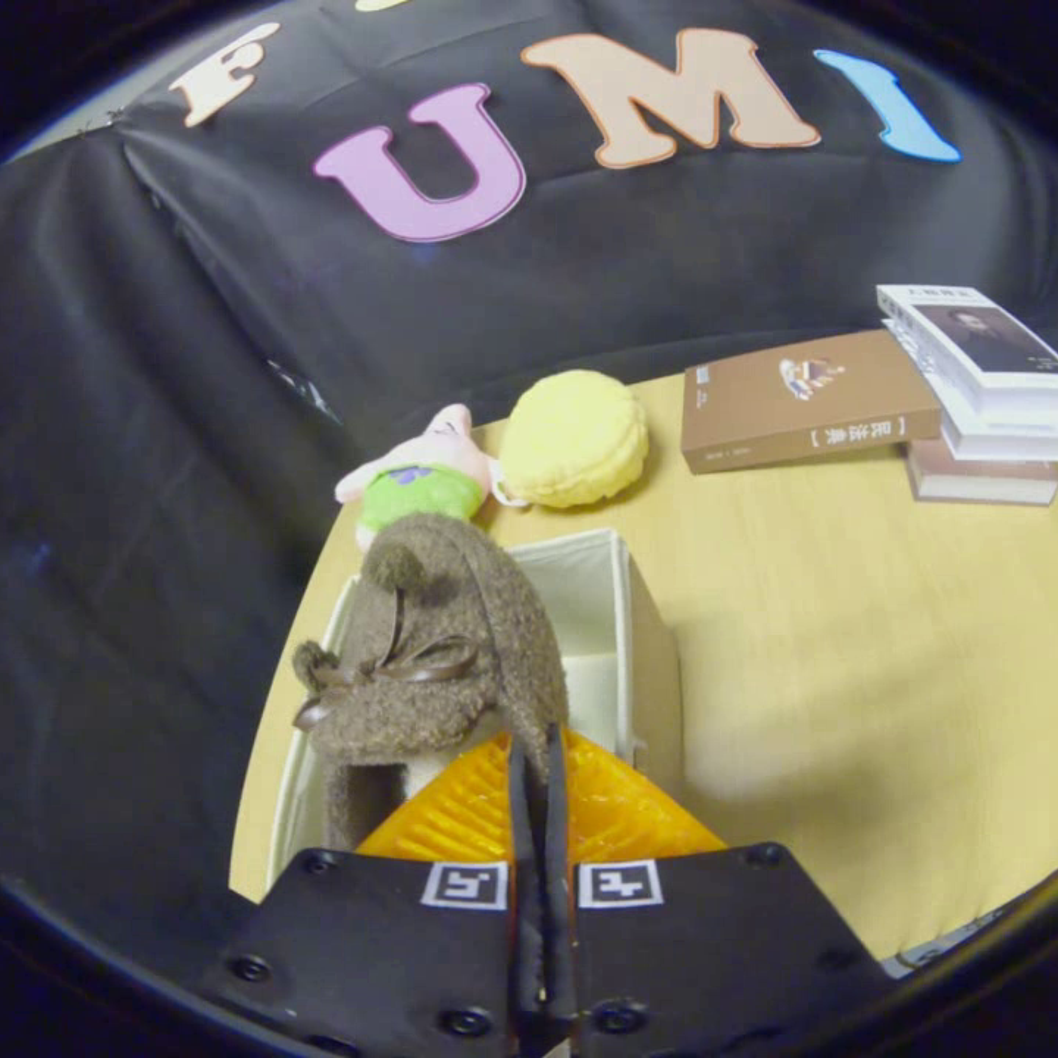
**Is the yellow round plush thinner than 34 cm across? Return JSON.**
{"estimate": true}

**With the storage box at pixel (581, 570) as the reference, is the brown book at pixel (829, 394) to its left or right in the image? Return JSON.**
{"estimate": "right"}

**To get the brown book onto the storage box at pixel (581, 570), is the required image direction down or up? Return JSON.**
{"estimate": "down"}

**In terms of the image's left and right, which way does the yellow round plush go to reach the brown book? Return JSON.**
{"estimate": "right"}

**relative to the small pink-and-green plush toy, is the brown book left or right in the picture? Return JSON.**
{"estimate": "right"}

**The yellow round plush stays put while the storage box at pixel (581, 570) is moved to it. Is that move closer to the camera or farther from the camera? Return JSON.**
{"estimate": "farther"}

